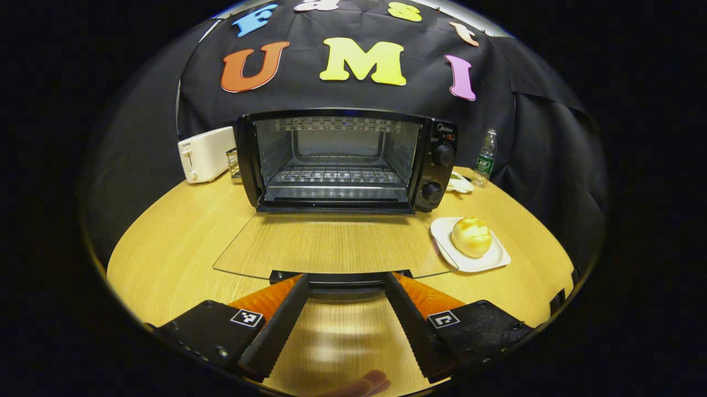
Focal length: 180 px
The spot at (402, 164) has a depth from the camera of 11.8 in.
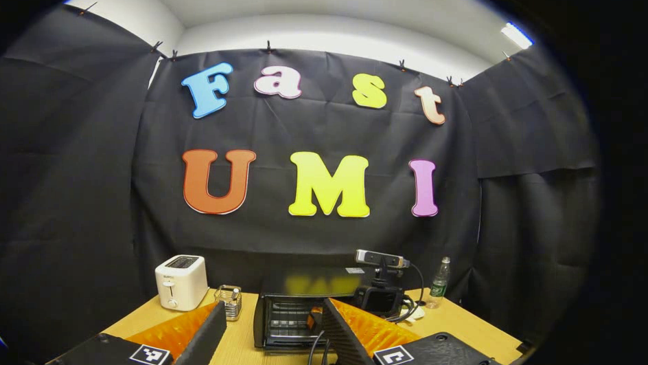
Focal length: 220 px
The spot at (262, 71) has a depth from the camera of 36.2 in.
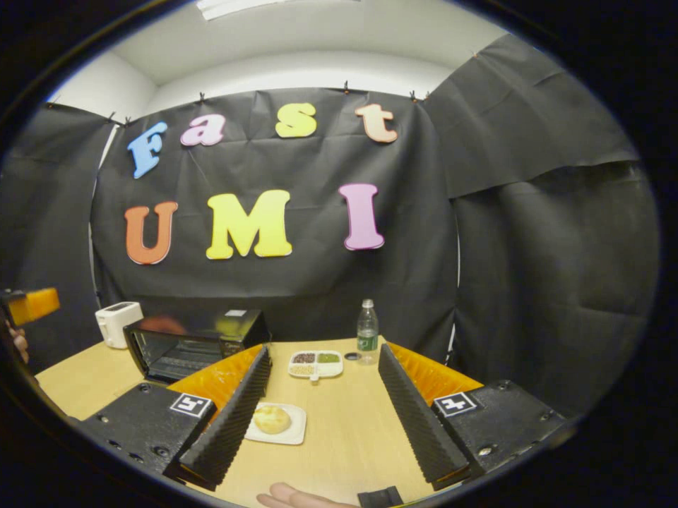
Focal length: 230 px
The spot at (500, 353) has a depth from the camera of 23.1 in.
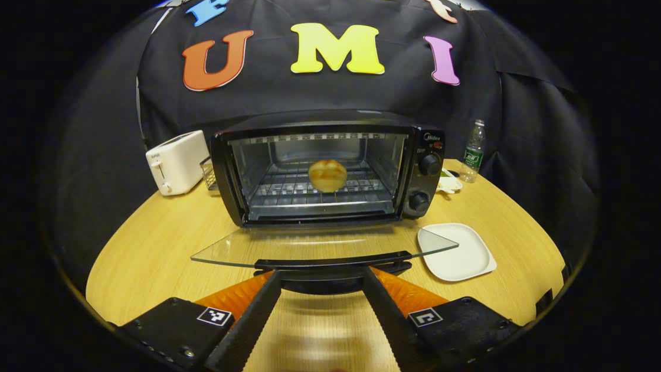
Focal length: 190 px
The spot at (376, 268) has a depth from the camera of 5.9 in.
